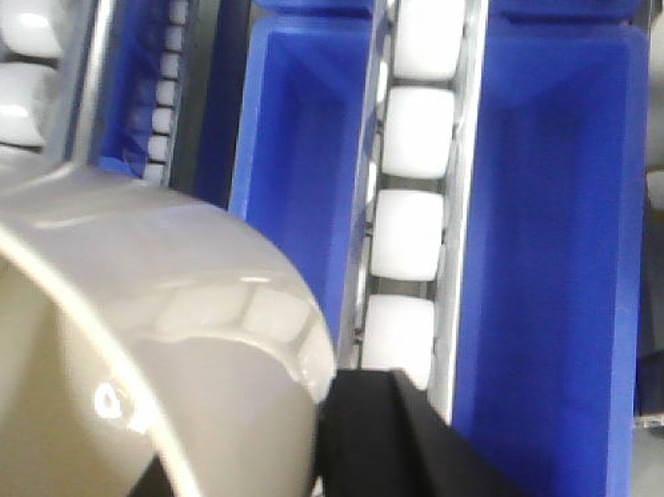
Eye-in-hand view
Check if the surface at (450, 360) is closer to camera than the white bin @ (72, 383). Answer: no
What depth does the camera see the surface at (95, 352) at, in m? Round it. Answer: 0.16 m
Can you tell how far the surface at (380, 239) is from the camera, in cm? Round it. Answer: 22 cm
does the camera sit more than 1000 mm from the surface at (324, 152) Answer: no
